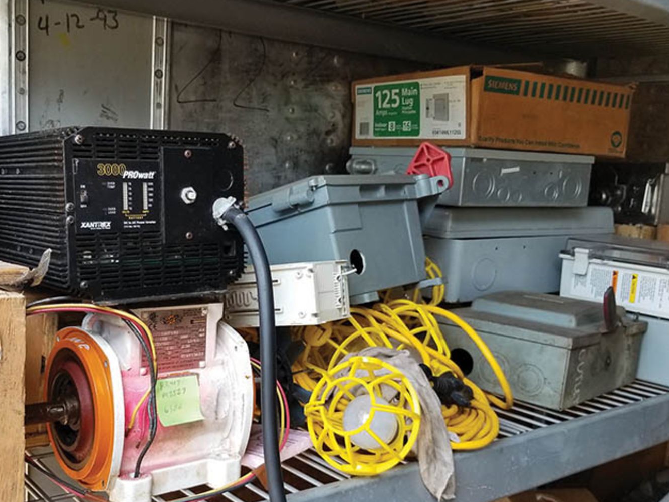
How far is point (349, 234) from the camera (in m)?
0.95
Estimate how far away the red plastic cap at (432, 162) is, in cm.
115.4
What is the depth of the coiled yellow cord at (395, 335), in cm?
95.4
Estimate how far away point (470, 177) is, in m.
1.21
